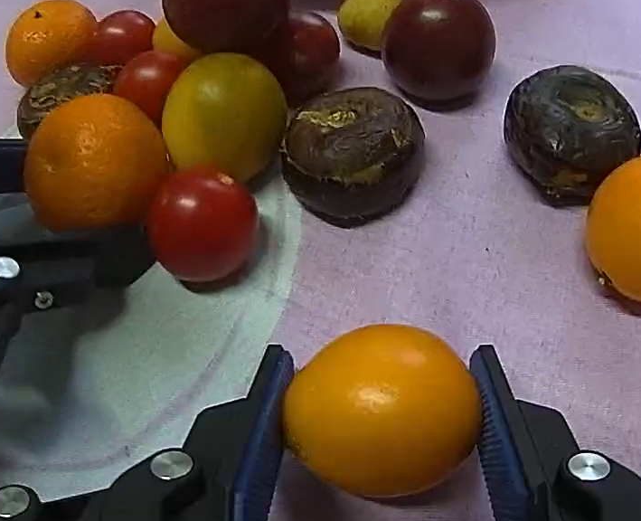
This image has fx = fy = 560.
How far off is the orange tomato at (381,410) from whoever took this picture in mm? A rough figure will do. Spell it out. ninety-five millimetres
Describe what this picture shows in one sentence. A black gripper holds a smooth yellow-orange fruit above a pale pink and greenish surface, with red, yellow, orange and dark brown round produce scattered behind it.
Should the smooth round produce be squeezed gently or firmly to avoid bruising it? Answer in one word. Gently
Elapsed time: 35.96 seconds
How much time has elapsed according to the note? The elapsed time is 35.96 seconds.
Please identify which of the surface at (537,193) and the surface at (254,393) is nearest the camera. the surface at (254,393)
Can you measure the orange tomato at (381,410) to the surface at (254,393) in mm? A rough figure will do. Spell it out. twenty-four millimetres
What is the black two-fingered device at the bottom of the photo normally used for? It is used for grasping and holding objects.
